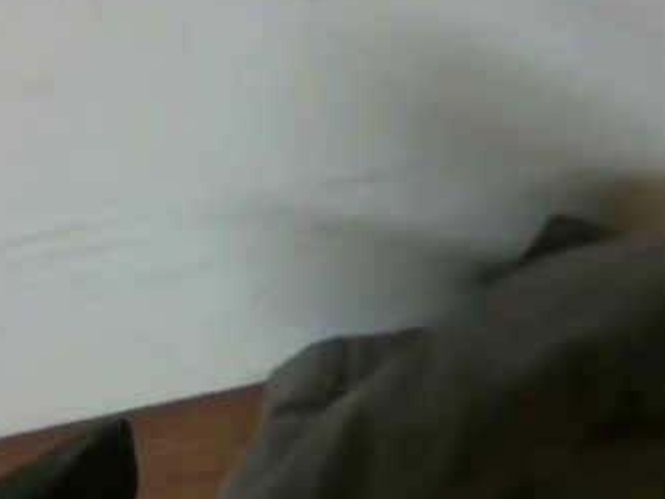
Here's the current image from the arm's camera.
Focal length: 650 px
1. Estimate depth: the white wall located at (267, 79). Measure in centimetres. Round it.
roughly 22 centimetres
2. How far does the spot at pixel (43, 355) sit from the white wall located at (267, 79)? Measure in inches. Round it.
roughly 7 inches
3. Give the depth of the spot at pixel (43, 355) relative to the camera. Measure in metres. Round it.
roughly 0.33 metres
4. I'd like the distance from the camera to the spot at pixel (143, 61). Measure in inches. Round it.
roughly 8 inches
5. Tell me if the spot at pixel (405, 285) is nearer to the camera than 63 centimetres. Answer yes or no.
yes
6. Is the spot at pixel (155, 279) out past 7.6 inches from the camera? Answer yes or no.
yes
